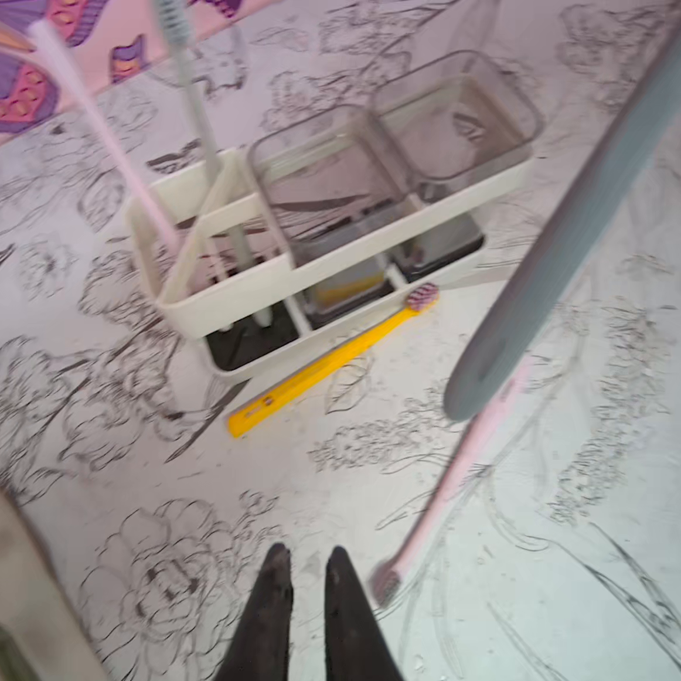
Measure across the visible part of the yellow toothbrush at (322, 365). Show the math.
Physical size ≈ 17.8 cm
Edge pixels: (229, 429), (437, 287)
Apparent size = √((437 − 229)² + (429 − 287)²) = 252 px
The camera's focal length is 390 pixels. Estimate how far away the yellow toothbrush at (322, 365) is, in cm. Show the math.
Depth = focal length × physical size ÷ apparent size = 390 × 17.8 ÷ 252 = 27.5 cm
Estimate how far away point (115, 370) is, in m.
0.307
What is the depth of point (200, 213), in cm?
21.0
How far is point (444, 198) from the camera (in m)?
0.216
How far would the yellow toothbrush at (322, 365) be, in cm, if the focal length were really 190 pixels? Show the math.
Depth = focal length × physical size ÷ apparent size = 190 × 17.8 ÷ 252 = 13.4 cm
